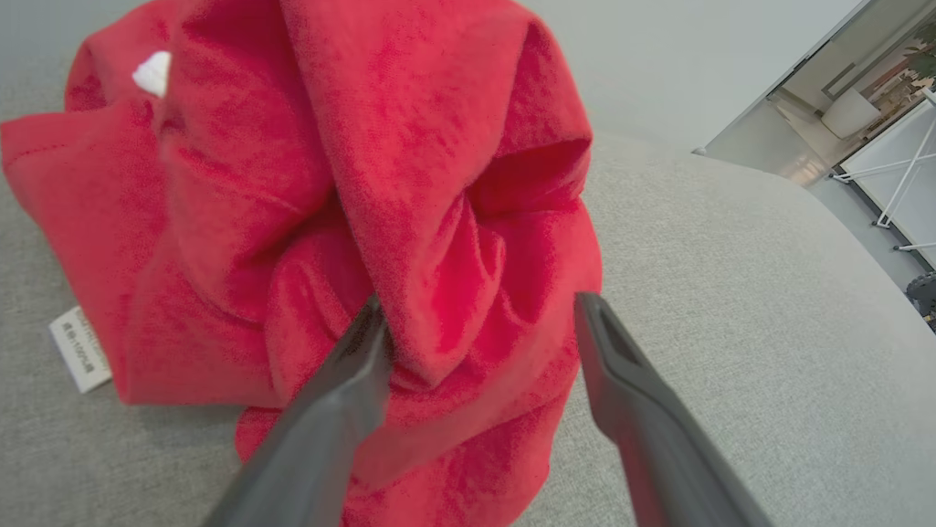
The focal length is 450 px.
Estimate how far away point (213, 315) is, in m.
0.104
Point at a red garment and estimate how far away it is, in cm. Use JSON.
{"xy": [350, 161], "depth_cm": 8.2}
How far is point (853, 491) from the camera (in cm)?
27.6
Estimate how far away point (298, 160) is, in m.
0.096
